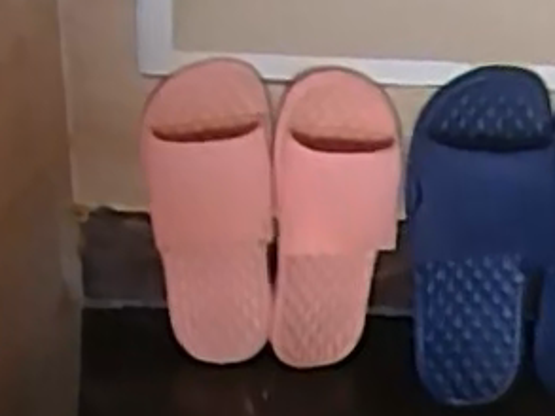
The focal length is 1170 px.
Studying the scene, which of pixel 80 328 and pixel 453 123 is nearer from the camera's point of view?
pixel 453 123

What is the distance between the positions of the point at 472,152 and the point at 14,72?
34.7cm

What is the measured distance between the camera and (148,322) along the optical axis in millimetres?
1026

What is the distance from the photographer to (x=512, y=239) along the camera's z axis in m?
0.91

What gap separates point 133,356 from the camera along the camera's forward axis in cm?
99.9

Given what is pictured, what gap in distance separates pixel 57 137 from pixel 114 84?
0.229ft

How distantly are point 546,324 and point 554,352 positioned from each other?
3.2cm

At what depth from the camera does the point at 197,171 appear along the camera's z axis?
93.4 cm

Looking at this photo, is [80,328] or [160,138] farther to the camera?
[80,328]

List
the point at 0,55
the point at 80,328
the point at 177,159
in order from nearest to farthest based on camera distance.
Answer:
the point at 0,55, the point at 177,159, the point at 80,328

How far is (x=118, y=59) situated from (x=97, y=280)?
21.7cm

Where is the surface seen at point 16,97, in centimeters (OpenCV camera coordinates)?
(-19.7, -8.4, 87.8)

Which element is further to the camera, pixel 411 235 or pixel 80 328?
pixel 80 328

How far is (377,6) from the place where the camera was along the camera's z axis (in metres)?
1.15

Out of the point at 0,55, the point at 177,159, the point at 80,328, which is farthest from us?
the point at 80,328

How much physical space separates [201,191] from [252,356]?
0.15 meters

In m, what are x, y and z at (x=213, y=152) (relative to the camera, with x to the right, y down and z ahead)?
(-0.051, -0.044, 0.915)

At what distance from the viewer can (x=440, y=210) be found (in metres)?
0.92

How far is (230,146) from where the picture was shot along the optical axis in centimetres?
90.8

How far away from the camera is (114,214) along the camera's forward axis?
981 mm

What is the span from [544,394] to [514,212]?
0.600 feet

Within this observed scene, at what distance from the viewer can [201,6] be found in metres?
1.19

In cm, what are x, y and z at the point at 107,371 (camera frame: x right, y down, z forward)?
(-14.4, 13.8, 98.1)
